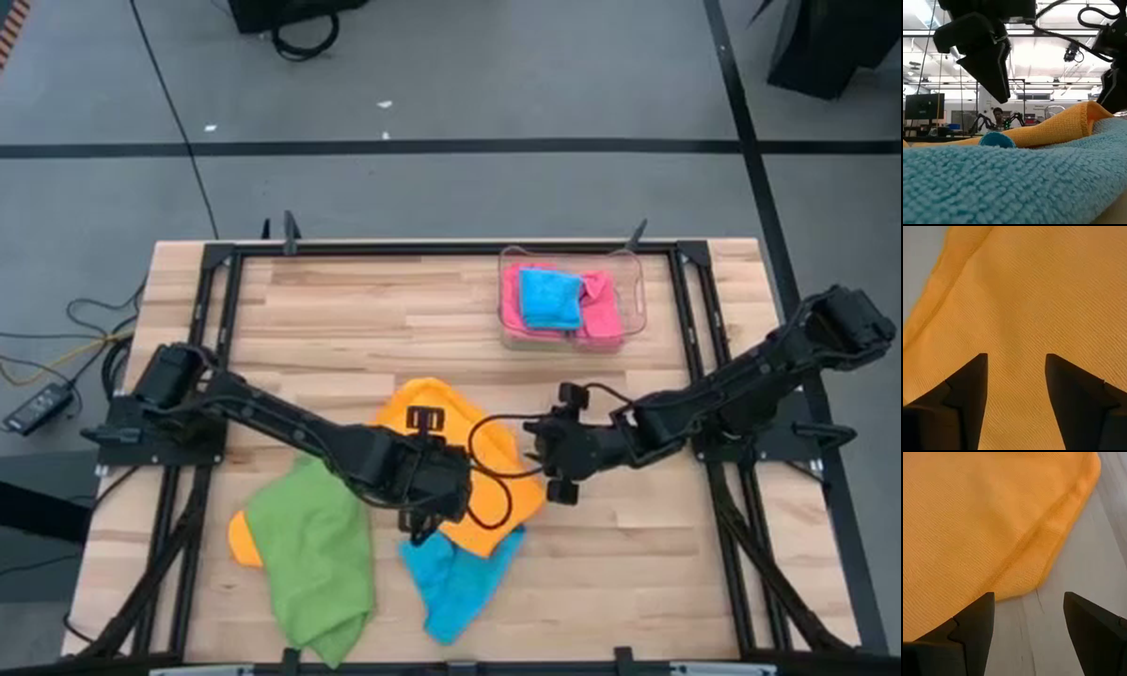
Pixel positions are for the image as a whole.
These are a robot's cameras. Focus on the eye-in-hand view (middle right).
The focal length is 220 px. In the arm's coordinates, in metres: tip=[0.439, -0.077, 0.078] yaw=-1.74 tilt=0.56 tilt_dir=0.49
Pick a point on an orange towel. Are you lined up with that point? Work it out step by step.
Orange towel: pixel (1068, 291)
Going straight down, the gripper lands at: (1046, 359)
Error right in the picture ≈ 0.018 m
Error up in the picture ≈ 0.052 m
Picture right, in the arm's axes = (cos(yaw), sin(yaw)) = (cos(-1.74), sin(-1.74)) = (-0.168, -0.986)
Picture up, in the arm's axes = (-sin(yaw), cos(yaw)) = (0.986, -0.168)
Move = error right · picture right + error up · picture up = 0.018 · (-0.168, -0.986) + 0.052 · (0.986, -0.168) = (0.048, -0.026) m
Target = tip + move = (0.439, -0.077) + (0.048, -0.026) = (0.487, -0.103) m
Length of the move = √(0.048² + (-0.026)²) = 0.055 m
Lined up (within 0.02 m)? 0.055 ≥ 0.02, so no
